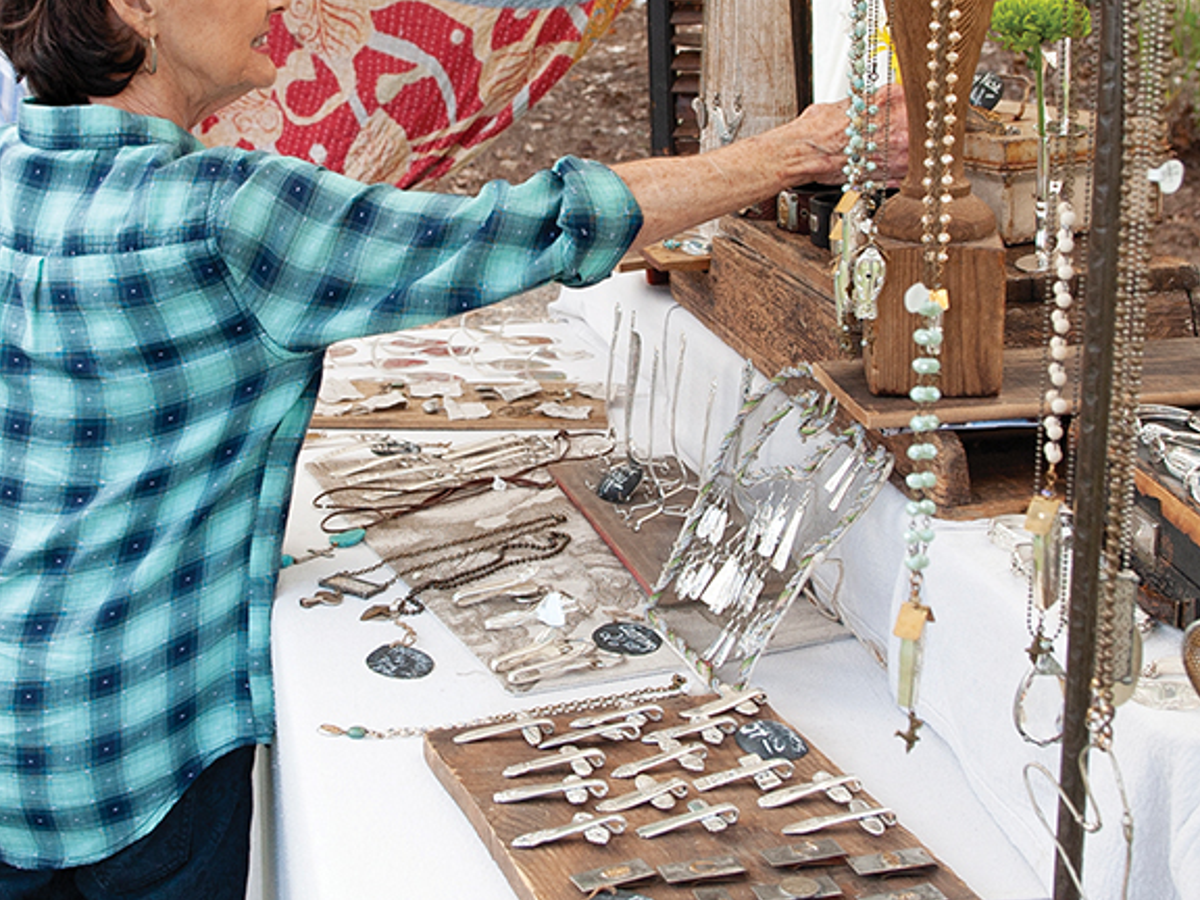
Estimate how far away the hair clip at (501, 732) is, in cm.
169.2
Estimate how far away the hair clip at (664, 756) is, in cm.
163.6
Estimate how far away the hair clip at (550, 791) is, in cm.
156.8
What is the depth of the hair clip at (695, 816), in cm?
152.5
